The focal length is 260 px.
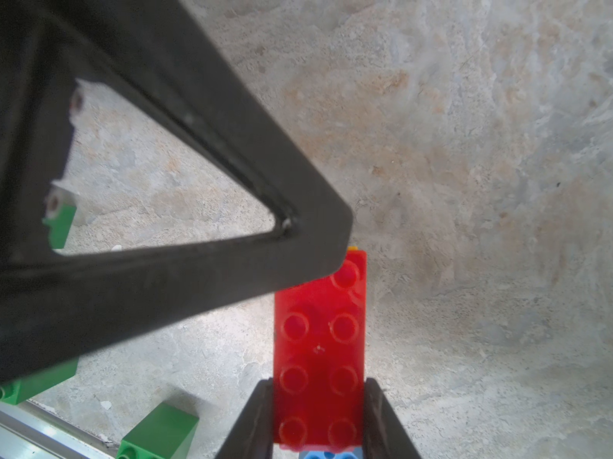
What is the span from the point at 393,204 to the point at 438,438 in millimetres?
160

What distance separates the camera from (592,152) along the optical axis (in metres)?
0.177

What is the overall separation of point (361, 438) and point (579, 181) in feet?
0.727

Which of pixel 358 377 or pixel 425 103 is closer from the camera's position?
pixel 358 377

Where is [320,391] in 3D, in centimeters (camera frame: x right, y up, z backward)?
(0.5, -4.9, -8.2)

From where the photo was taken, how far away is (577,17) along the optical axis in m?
0.183

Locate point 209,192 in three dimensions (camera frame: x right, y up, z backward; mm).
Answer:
(-73, 26, -199)

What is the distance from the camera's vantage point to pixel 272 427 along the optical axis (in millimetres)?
83

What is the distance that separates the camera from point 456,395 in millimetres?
176

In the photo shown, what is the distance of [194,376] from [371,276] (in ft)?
0.491

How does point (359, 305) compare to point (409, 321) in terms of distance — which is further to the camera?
point (409, 321)

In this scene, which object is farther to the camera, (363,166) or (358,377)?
(363,166)

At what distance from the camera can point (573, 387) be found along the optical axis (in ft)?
0.555

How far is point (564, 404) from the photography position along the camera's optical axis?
0.169 m

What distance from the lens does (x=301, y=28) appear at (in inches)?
7.88

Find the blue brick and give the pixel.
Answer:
[326,454]

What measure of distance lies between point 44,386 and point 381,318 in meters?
0.237

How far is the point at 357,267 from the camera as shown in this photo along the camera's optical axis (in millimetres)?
86
